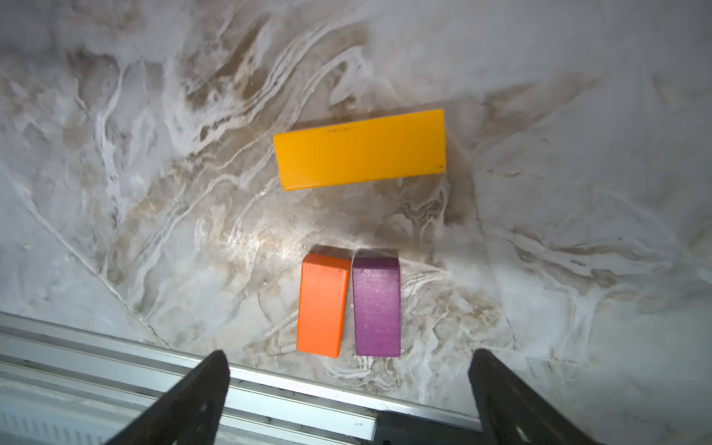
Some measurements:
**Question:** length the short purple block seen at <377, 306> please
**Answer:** 6.2 cm

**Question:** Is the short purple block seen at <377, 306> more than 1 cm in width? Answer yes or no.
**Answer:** yes

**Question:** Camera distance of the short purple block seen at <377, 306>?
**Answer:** 15.4 cm

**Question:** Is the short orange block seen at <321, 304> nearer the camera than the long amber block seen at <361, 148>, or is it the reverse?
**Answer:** the long amber block

